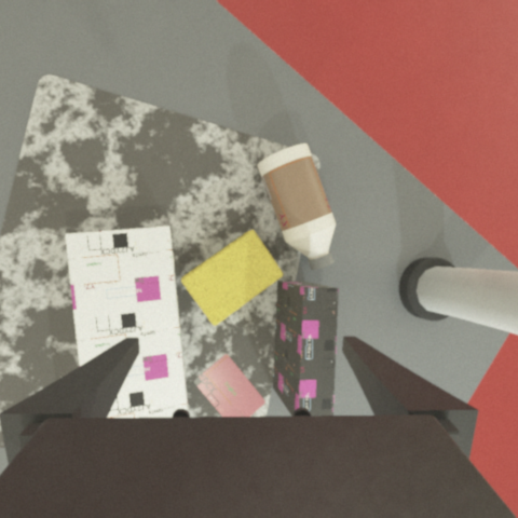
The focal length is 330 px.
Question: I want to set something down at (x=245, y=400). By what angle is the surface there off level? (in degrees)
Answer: 0°.

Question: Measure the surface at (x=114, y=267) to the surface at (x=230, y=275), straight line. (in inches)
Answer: 5.1 in.

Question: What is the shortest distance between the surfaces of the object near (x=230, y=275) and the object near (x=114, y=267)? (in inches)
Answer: 0.3 in.

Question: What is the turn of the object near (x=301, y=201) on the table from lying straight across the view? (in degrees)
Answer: 69°.

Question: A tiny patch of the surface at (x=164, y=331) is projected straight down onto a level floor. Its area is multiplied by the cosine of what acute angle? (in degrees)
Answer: 0°.

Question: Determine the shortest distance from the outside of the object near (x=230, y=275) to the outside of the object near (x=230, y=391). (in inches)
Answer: 1.9 in.

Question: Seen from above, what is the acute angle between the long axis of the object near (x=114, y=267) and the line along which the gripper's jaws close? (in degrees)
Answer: 85°.

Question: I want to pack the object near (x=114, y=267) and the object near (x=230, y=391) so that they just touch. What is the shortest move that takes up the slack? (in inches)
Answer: 0.4 in.

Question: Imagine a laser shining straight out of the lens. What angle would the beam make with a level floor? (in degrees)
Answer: 77°.

